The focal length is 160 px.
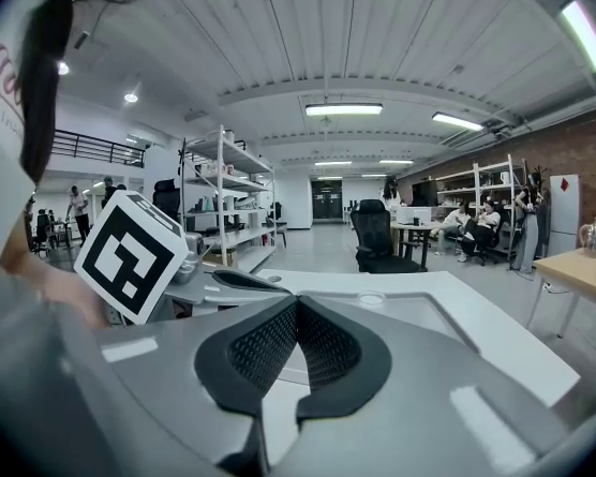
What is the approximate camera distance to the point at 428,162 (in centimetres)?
389.3

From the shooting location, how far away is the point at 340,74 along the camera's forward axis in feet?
4.742

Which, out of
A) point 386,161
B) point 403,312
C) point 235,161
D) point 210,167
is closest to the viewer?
point 403,312

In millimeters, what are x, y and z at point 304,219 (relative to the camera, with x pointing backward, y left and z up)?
(-4751, -205, 570)

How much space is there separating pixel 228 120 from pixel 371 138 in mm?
3102

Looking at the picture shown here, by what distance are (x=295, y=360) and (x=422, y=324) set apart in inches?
10.29

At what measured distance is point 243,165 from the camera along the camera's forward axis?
2466 mm

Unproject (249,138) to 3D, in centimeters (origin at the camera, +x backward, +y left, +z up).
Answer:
(-313.4, 110.5, 219.5)

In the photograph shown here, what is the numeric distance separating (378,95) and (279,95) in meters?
1.414

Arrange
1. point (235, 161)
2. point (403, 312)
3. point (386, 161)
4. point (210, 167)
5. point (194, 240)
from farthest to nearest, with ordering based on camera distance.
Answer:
1. point (386, 161)
2. point (235, 161)
3. point (210, 167)
4. point (403, 312)
5. point (194, 240)

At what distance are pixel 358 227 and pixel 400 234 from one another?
4.018 ft

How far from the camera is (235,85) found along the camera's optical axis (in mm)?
1592

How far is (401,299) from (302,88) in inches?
96.19

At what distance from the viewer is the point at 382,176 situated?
165.34 inches

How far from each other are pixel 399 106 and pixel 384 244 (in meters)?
2.496

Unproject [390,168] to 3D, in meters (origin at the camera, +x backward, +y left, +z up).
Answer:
(-4.101, -2.744, 2.022)

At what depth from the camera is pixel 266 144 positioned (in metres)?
3.560

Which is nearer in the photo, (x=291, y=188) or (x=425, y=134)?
(x=425, y=134)

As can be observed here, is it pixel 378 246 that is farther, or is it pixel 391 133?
pixel 391 133

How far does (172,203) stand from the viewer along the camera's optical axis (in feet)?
5.557

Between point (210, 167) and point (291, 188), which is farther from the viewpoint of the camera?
point (291, 188)

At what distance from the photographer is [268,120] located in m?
2.693

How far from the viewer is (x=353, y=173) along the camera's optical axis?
4.199m
